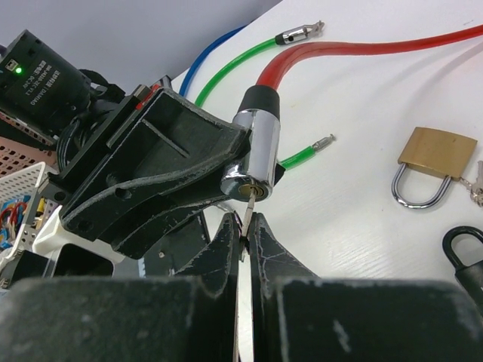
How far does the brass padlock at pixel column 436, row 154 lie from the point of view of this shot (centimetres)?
36.5 cm
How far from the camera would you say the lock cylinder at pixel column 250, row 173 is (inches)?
5.6 in
